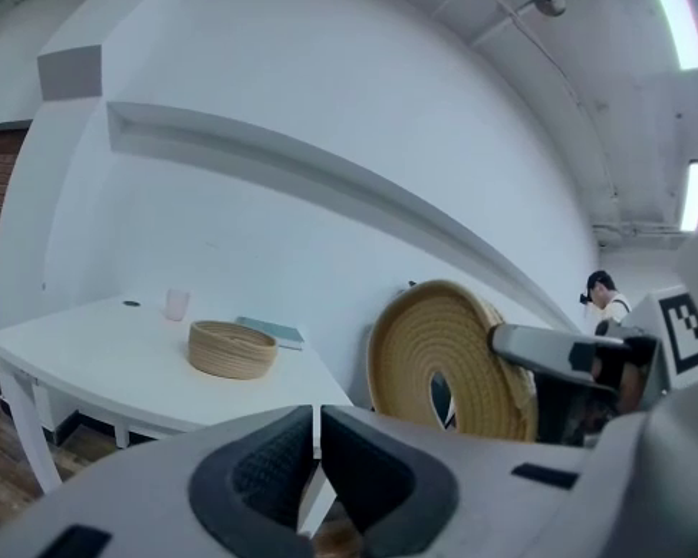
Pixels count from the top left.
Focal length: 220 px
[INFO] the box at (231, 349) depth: 39.2 cm.
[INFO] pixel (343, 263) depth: 96.8 cm.
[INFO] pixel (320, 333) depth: 93.8 cm.
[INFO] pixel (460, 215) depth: 103.9 cm.
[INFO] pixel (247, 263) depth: 79.7 cm.
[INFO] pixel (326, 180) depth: 91.7 cm.
